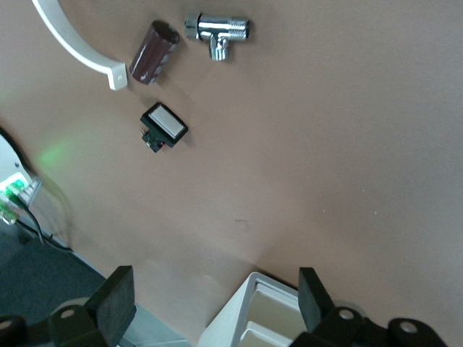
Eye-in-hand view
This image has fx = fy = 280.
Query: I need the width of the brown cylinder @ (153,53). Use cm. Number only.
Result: 2.9
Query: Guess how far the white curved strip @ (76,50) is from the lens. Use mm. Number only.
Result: 311
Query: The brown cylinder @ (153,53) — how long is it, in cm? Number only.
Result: 6.6
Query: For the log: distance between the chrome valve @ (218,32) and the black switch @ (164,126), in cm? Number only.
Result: 12.4
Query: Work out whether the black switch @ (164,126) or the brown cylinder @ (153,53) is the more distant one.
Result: black switch
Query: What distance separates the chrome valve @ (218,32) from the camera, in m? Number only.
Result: 0.252
